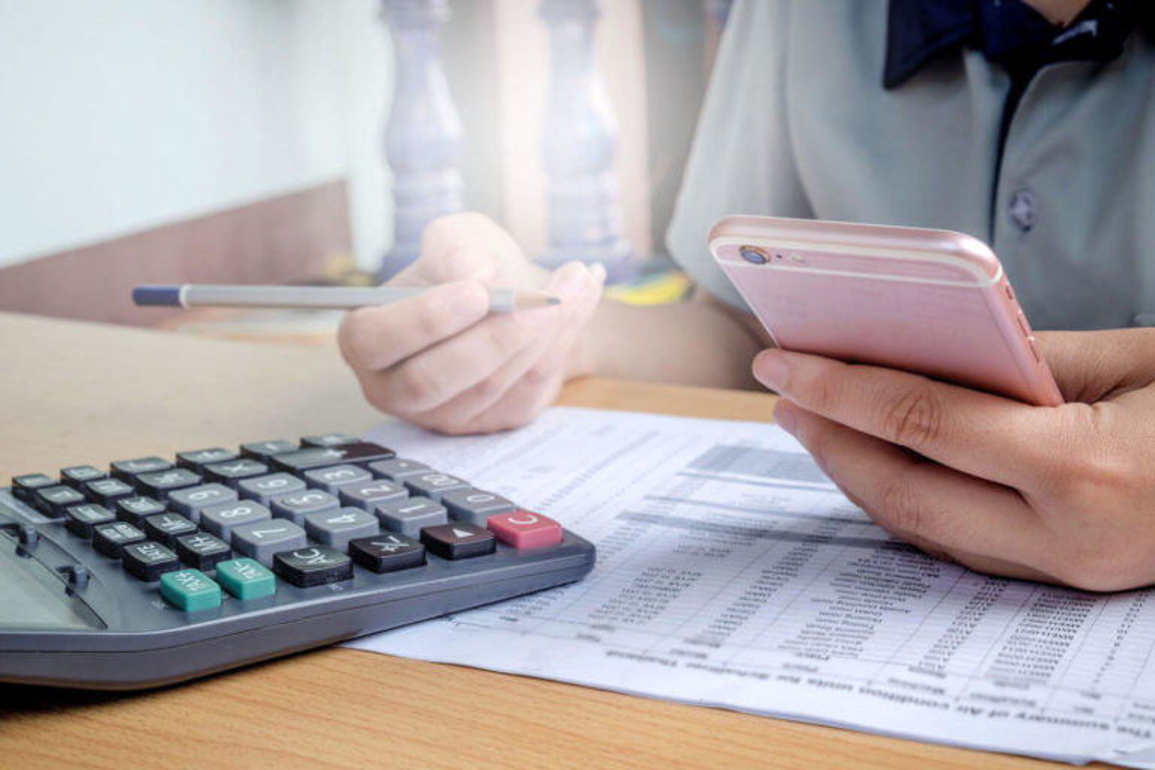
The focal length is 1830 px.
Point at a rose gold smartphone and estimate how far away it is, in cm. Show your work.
Pixel: (888, 301)
Endpoints: (710, 241), (1041, 355)
Apparent span = sqrt((1041 - 710)^2 + (355 - 241)^2) = 350 px
Actual span ≈ 9.4 cm
Distance = focal length * actual span / apparent span = 1830 * 9.4 / 350 = 49.1 cm
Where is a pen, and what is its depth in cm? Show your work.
Pixel: (316, 295)
Endpoints: (133, 295), (560, 301)
Apparent span = sqrt((560 - 133)^2 + (301 - 295)^2) = 427 px
Actual span ≈ 15.5 cm
Distance = focal length * actual span / apparent span = 1830 * 15.5 / 427 = 66.4 cm
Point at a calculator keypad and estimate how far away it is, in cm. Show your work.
Pixel: (278, 515)
Endpoints: (12, 492), (558, 528)
Apparent span = sqrt((558 - 12)^2 + (528 - 492)^2) = 547 px
Actual span ≈ 15.9 cm
Distance = focal length * actual span / apparent span = 1830 * 15.9 / 547 = 53.2 cm
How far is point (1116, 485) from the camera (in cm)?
50.2
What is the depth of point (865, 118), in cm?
79.4
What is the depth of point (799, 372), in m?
0.525
